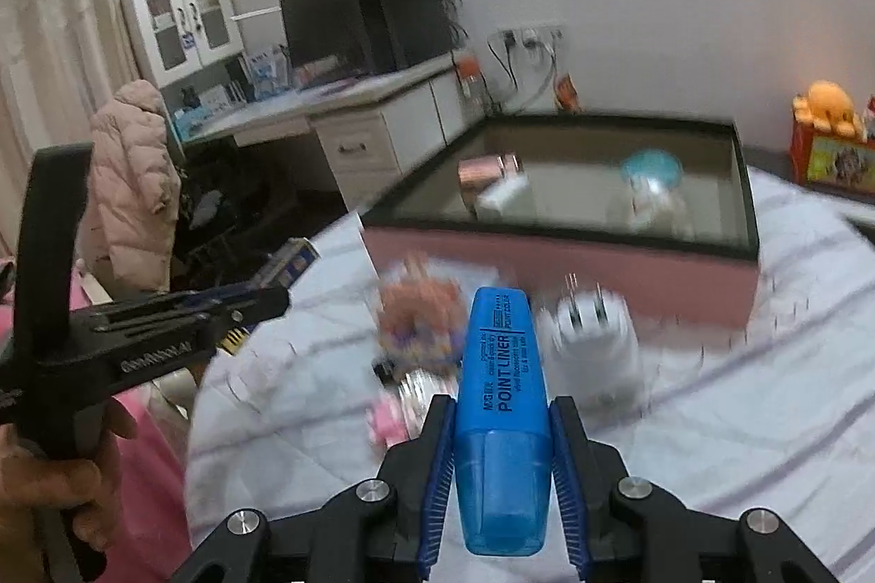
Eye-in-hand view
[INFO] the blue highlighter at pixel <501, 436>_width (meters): 0.023
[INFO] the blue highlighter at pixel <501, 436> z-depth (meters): 0.100
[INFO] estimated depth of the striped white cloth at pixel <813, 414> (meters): 0.181
